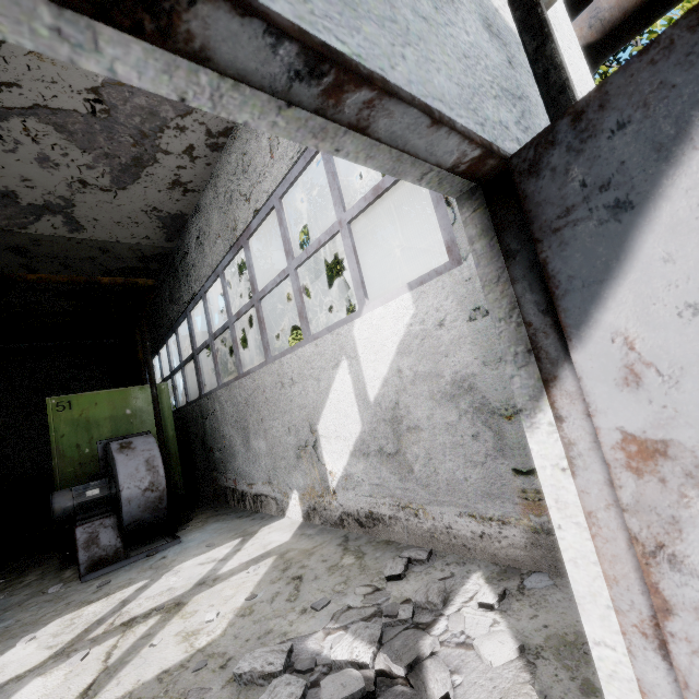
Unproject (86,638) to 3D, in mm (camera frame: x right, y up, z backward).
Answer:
(-2591, -2849, -3447)

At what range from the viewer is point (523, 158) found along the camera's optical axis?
34.6 inches

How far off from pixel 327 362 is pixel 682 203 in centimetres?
422

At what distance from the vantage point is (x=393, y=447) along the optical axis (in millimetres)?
3914

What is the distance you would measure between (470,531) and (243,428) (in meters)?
5.06

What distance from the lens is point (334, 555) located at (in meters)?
4.02

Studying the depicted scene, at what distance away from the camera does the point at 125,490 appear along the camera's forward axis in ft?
18.2

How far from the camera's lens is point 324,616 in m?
2.88

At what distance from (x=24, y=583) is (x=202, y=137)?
26.8 feet

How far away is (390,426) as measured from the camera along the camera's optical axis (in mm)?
3926

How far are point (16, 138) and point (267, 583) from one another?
757 centimetres

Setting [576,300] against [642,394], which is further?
[576,300]

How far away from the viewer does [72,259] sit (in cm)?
916

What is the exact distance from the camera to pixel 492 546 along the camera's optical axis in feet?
10.2

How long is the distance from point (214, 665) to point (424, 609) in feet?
5.29

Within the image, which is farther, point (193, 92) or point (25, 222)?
point (25, 222)

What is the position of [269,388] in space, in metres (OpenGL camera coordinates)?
(-1.40, -0.67, -6.08)

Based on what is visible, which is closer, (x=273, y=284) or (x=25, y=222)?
(x=273, y=284)

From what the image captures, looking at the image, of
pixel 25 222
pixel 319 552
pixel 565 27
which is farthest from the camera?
pixel 25 222

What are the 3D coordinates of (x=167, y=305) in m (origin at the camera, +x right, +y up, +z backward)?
(-5.60, 1.36, -10.76)

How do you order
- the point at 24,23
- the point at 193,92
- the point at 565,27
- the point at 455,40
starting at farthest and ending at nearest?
the point at 565,27 > the point at 455,40 > the point at 193,92 > the point at 24,23

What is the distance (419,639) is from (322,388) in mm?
3092

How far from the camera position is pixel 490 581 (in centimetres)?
283
